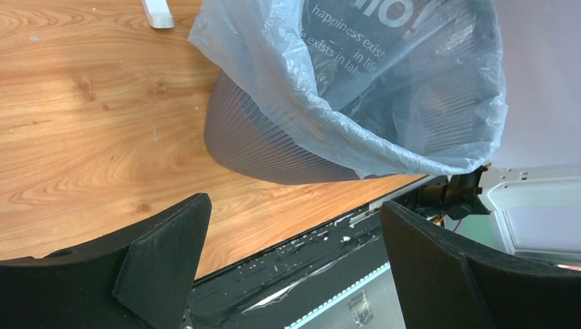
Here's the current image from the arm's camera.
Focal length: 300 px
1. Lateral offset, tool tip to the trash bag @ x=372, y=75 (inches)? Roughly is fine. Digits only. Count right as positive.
4
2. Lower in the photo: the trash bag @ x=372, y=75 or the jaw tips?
the jaw tips
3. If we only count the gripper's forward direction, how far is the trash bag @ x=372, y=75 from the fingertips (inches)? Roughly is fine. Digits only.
10
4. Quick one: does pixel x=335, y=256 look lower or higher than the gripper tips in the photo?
lower
